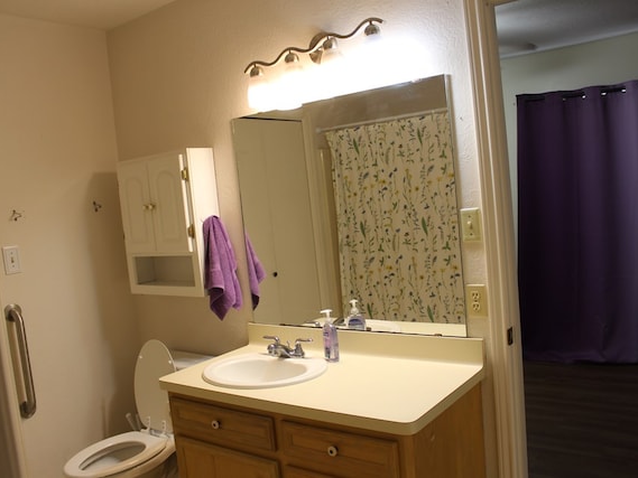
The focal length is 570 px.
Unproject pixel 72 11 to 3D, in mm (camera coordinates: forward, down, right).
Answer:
(2617, -1029, -1115)

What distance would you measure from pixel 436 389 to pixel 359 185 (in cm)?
82

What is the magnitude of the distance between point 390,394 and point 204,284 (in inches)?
42.9

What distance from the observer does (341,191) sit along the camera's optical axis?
224 centimetres

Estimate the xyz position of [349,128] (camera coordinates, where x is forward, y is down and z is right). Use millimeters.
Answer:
(2178, -422, 115)

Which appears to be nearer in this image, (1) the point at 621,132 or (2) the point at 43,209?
(2) the point at 43,209

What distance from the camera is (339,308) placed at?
2.29 m

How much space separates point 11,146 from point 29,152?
8cm

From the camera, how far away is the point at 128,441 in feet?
8.65

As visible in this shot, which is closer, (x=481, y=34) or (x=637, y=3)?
(x=481, y=34)

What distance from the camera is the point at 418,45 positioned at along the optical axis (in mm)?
1982

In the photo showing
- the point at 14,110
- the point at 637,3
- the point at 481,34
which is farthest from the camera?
the point at 637,3

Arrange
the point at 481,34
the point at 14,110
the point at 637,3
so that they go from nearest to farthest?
the point at 481,34 → the point at 14,110 → the point at 637,3

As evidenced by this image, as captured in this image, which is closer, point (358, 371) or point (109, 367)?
point (358, 371)

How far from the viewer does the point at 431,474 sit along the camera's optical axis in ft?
5.37

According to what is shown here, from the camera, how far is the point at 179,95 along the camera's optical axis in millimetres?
2686

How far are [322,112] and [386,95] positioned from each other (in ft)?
0.95

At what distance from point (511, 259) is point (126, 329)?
202 centimetres

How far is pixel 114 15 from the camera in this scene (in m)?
2.71

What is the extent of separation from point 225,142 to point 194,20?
1.89 feet

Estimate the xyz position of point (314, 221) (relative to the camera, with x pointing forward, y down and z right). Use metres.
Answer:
(2.32, -0.07, -0.02)

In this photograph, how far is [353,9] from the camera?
2.12 metres

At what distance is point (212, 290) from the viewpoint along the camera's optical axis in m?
2.51
